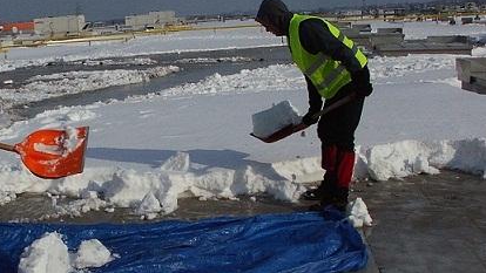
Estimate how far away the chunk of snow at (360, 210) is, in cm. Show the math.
Opposite edges: (358, 196), (358, 228)
True size ≈ 22.3 cm
Apparent size = 228 - 196 = 32 px
Focal length ≈ 690 px
Distance = focal length · true size / apparent size = 690 · 22.3 / 32 = 480.8 cm
